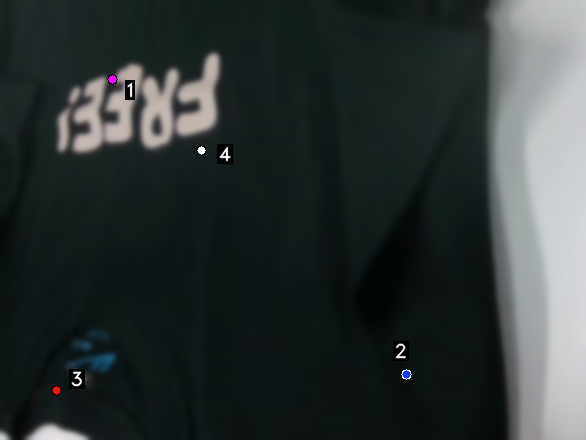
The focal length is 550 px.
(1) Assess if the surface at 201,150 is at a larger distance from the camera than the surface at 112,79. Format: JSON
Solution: {"result": false}
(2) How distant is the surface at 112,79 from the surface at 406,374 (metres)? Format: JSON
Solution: {"result_m": 0.295}
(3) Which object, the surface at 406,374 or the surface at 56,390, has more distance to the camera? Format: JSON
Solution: {"result": "surface at 56,390"}
